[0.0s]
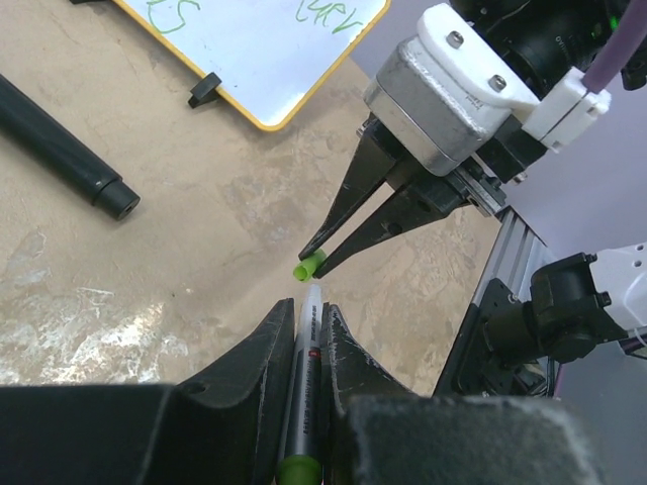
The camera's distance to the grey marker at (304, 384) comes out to 10.4 centimeters.
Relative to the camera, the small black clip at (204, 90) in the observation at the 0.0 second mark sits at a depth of 38.8 centimeters.
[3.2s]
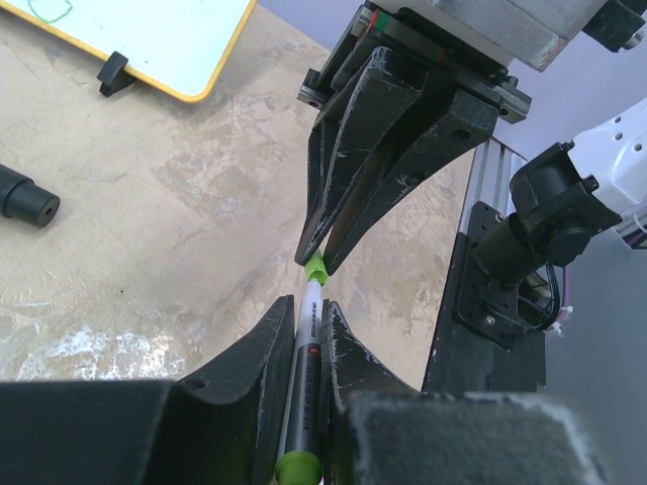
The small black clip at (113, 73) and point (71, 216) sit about 14.8 centimeters from each other.
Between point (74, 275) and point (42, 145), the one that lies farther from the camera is point (42, 145).
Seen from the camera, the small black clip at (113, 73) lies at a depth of 35.4 centimeters.
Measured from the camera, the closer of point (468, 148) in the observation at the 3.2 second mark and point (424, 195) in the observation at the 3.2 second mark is point (468, 148) in the observation at the 3.2 second mark.
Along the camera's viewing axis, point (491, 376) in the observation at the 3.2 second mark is 36.5 centimeters out.
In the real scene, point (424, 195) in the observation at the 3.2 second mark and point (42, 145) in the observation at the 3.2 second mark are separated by 39.6 centimeters, point to point.
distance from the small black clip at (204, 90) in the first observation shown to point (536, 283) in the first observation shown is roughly 39.4 centimeters
